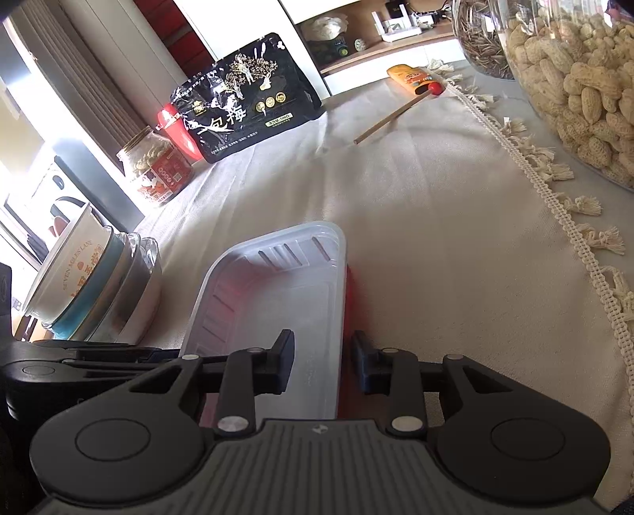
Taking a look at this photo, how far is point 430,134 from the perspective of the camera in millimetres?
267

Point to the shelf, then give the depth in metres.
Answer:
[380,44], 1.300 metres

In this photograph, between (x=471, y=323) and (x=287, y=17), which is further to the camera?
(x=287, y=17)

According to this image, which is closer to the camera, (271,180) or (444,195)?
(444,195)

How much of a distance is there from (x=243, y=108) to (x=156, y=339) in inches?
14.88

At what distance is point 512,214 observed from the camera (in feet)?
0.56

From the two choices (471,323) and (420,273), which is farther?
(420,273)

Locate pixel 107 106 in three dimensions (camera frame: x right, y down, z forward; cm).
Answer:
(-110.5, -83.0, 106.5)

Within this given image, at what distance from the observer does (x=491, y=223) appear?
0.18 metres

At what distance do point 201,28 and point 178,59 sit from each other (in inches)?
15.12

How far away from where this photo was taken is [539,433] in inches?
1.72

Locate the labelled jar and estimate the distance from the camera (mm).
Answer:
(155, 170), 464 mm

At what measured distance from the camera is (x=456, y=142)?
0.795ft

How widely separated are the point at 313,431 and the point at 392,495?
22 millimetres

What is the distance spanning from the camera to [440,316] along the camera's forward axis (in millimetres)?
157

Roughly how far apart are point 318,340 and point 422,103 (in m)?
0.31

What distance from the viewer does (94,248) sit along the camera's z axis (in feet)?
0.73

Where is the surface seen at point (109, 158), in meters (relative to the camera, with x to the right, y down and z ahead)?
(-1.009, -0.518, 1.083)

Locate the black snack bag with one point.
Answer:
[246, 103]

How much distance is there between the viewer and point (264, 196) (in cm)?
33.4
